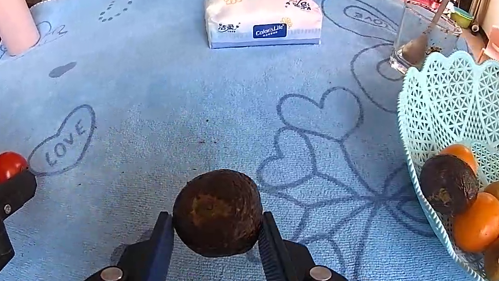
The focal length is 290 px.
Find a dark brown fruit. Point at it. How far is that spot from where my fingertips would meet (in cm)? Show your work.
Where the fingertips would meet: at (215, 227), depth ≈ 12.9 cm
Dark brown fruit: at (217, 210), depth ≈ 11.0 cm
Forward = object depth - fingertip depth = 11.0 - 12.9 = -1.9 cm
Right of the fingertips ≈ 0.1 cm
Down from the fingertips ≈ -1.2 cm
Distance = √(forward² + right² + down²) = √((-1.9)² + 0.1² + (-1.2)²) = 2.2 cm
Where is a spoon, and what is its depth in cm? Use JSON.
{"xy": [414, 50], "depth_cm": 23.1}
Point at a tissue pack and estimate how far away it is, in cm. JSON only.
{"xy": [264, 9], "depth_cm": 26.9}
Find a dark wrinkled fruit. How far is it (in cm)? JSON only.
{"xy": [449, 185], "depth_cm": 12.1}
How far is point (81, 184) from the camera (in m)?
0.19
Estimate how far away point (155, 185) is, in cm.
18.9
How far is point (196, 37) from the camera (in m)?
0.32
